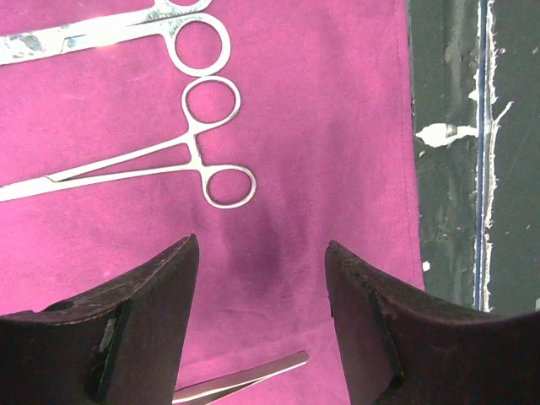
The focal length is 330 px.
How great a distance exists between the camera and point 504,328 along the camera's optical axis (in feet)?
0.136

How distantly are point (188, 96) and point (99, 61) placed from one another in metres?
0.042

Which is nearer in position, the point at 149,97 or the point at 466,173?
the point at 149,97

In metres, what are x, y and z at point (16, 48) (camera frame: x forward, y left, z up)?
(0.141, 0.106, 0.067)

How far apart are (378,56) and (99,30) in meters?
0.135

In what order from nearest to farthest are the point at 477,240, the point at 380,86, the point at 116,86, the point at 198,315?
the point at 116,86 < the point at 380,86 < the point at 198,315 < the point at 477,240

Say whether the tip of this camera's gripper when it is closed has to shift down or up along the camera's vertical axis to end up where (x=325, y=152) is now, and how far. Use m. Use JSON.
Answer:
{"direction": "up", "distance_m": 0.048}

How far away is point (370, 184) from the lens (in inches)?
7.64

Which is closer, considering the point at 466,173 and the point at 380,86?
the point at 380,86

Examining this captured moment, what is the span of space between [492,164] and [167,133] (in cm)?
19.7

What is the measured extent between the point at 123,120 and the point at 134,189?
0.035 m

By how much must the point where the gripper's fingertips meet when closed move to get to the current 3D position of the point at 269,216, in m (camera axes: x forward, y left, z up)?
(0.039, -0.005, 0.012)

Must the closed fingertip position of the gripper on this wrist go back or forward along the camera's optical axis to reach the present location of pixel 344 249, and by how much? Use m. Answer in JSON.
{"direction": "back", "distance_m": 0.020}

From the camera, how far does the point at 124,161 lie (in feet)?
0.538

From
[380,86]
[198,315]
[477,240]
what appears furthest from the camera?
[477,240]

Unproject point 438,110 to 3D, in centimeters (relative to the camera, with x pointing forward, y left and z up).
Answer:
(19.1, -10.2, 5.5)

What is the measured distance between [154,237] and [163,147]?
50 millimetres

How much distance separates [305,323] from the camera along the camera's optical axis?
21.6 centimetres

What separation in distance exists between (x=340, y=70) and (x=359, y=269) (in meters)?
0.112

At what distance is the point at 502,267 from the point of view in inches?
9.30

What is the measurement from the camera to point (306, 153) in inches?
7.12

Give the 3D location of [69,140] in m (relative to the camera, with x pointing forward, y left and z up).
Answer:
(0.157, 0.092, 0.031)

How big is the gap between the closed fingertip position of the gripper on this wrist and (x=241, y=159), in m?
0.051

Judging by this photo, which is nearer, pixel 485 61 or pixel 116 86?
pixel 116 86

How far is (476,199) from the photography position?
0.710 ft

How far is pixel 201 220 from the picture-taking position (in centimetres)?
18.2

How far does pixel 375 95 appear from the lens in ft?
0.583
